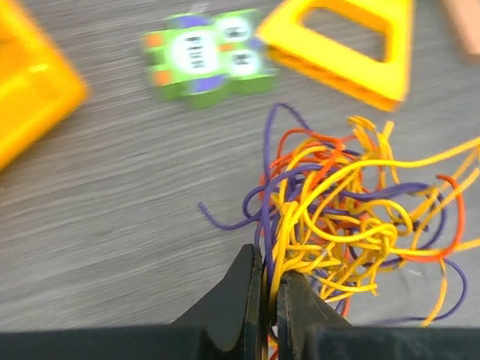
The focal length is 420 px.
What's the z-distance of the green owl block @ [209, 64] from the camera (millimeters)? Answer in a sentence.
The green owl block @ [209, 64] appears at a camera distance of 243 millimeters.

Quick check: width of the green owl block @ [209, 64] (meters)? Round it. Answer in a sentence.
From the image, the width of the green owl block @ [209, 64] is estimated at 0.07 meters.

